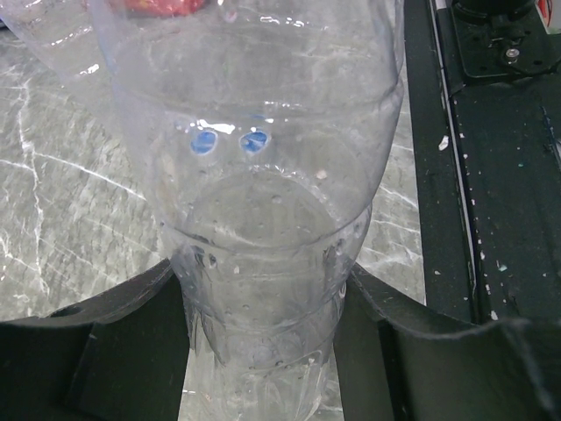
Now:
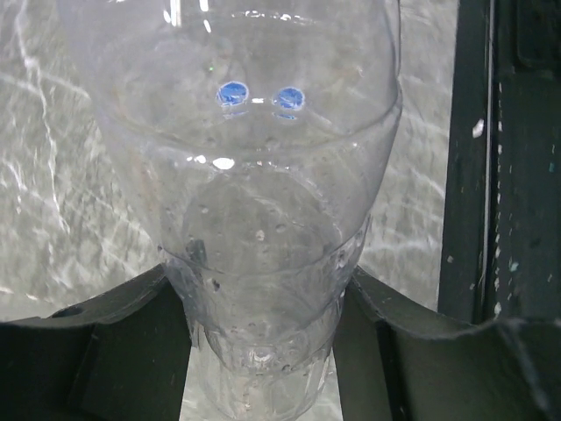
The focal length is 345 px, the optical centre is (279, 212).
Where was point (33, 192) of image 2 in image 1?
[18, 259]
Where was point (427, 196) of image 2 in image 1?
[400, 210]
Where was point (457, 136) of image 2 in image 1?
[423, 152]
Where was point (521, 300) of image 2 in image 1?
[518, 302]
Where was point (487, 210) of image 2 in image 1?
[467, 219]
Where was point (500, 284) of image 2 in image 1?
[492, 290]
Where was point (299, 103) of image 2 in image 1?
[263, 141]
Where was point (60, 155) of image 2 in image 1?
[46, 221]
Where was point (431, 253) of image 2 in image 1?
[412, 265]
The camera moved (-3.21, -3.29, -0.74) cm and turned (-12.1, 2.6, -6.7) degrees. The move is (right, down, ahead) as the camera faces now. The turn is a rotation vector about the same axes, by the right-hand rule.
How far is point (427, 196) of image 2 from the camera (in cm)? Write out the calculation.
In image 1: (400, 210)
Lens distortion: small
Without the rotation = (400, 210) rotated by (12.1, -2.6, 6.7) degrees = (389, 150)
Parallax in y = 150 - 196 = -46 px
Pixels from centre = 150 - 212 = -62 px
Depth = (focal length · move down - pixels from centre · move ahead) / parallax = (345 · (-3.29) - (-62) · (-0.74)) / (-46) = (-1135.05 - 45.88) / (-46) = -1180.93 / (-46) = 25.7 cm
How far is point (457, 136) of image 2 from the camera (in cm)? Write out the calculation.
In image 1: (423, 152)
Lens distortion: small
Without the rotation = (423, 152) rotated by (12.1, -2.6, 6.7) degrees = (423, 92)
Parallax in y = 92 - 136 = -44 px
Pixels from centre = 92 - 212 = -120 px
Depth = (focal length · move down - pixels from centre · move ahead) / parallax = (345 · (-3.29) - (-120) · (-0.74)) / (-44) = (-1135.05 - 88.8) / (-44) = -1223.85 / (-44) = 27.8 cm
